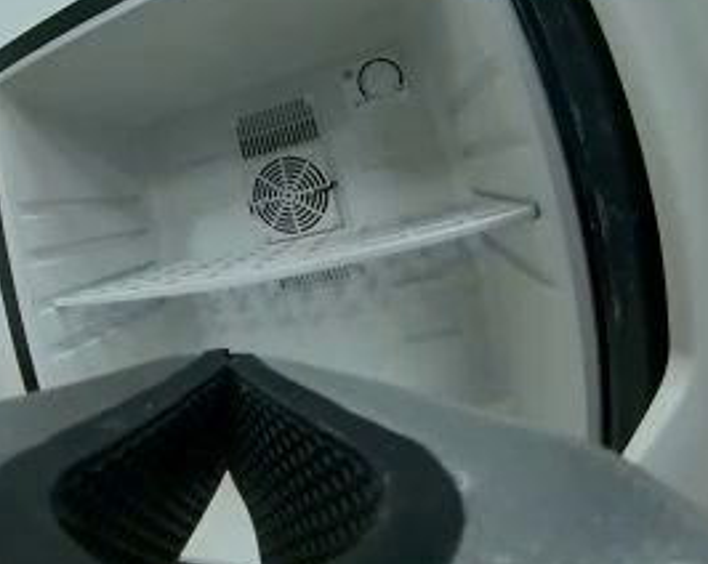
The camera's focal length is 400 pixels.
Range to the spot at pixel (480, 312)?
43.0 centimeters
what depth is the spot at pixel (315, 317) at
45.0 centimeters
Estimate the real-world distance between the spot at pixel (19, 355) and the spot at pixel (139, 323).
13.5 centimeters
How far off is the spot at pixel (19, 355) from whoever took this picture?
26.1 centimeters
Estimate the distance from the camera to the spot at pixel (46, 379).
26.9 centimeters
